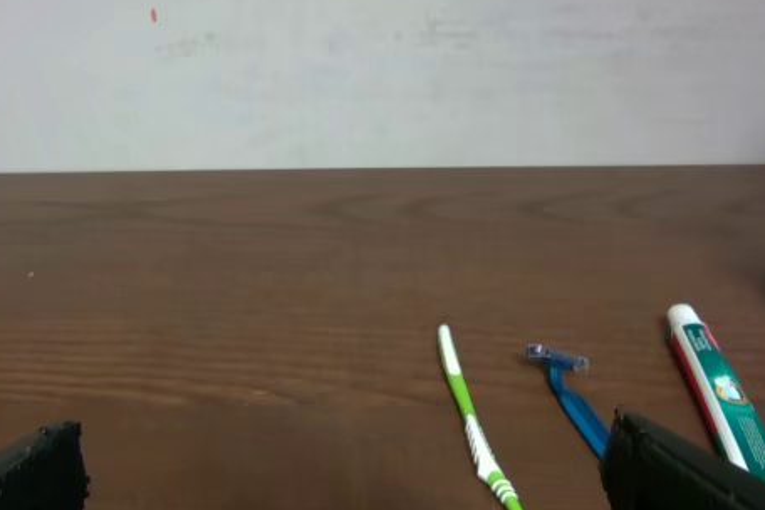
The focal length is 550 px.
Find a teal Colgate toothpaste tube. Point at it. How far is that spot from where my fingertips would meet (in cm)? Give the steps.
Where the fingertips would meet: at (327, 445), depth ≈ 9.5 cm
Teal Colgate toothpaste tube: at (749, 447), depth ≈ 26.9 cm
Forward = object depth - fingertip depth = 26.9 - 9.5 = 17.4 cm
Right of the fingertips ≈ 20.9 cm
Down from the fingertips ≈ 6.3 cm
Total distance = √(forward² + right² + down²) = √(17.4² + 20.9² + 6.3²) = 27.9 cm
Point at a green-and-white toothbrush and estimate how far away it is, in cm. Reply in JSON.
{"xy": [494, 475], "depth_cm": 26.6}
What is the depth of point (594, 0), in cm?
51.8
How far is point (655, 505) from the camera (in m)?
0.081
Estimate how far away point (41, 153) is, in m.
0.617
